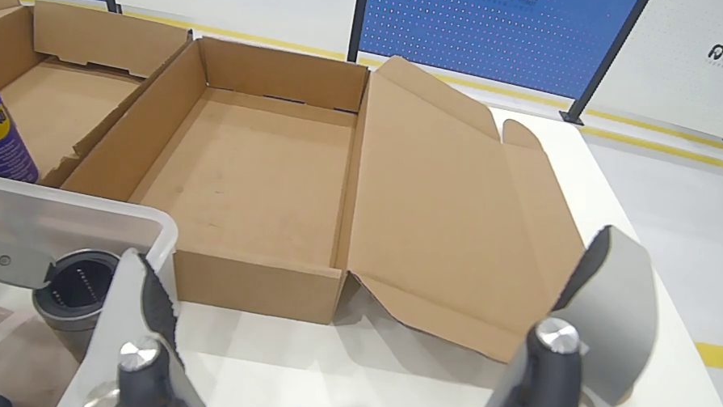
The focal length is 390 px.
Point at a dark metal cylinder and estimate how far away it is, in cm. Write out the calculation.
Pixel: (60, 303)
Edges: (55, 334), (86, 249)
Size in the image = sqrt((86 - 55)^2 + (334 - 249)^2) = 90 px
Real size ≈ 5.2 cm
Depth = focal length * real size / size in the image = 390 * 5.2 / 90 = 22.5 cm
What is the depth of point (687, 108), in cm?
231.0
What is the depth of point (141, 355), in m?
0.078
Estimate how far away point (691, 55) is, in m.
2.086
